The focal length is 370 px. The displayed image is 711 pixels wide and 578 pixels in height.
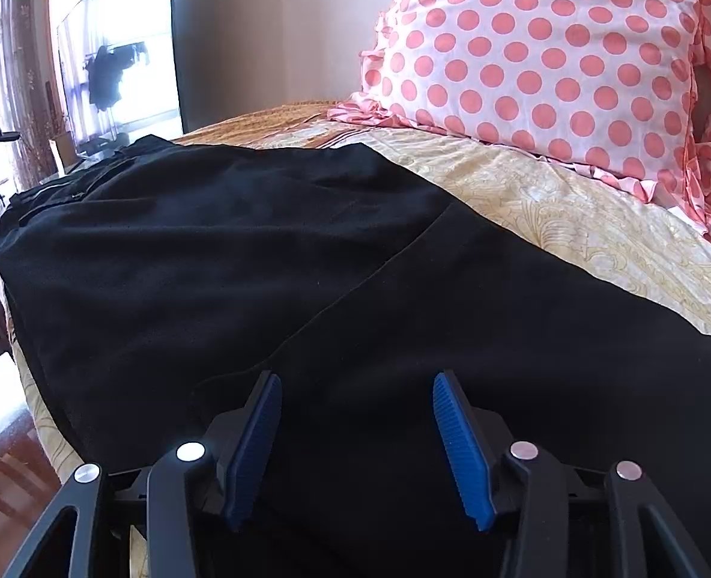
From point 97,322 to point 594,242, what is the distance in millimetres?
313

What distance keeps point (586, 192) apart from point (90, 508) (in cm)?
39.2

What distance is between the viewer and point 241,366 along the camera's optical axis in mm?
141

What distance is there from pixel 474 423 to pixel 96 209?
27.8 centimetres

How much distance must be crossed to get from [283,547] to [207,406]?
0.06 meters

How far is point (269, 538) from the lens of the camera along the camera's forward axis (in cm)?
8.9

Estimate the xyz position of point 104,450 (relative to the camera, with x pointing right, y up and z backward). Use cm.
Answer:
(-9.4, -6.0, -10.6)

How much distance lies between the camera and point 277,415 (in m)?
0.11

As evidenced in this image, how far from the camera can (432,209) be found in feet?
0.69

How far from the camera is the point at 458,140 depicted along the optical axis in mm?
408

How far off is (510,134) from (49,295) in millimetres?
449

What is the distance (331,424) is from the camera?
12.2cm

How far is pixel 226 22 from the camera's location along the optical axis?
69.6 centimetres

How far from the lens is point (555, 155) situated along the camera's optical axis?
35.0 cm

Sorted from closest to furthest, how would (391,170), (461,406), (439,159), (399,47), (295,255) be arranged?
(461,406)
(295,255)
(391,170)
(439,159)
(399,47)

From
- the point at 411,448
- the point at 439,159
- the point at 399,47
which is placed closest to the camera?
the point at 411,448

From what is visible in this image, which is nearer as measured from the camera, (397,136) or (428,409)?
(428,409)

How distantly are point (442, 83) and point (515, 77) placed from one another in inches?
3.57

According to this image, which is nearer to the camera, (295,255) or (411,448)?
(411,448)

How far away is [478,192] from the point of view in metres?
0.28

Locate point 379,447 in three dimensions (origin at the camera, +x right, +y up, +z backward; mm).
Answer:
(8, -53, -116)

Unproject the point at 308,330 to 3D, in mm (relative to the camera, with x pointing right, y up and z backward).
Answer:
(-19, -17, -150)
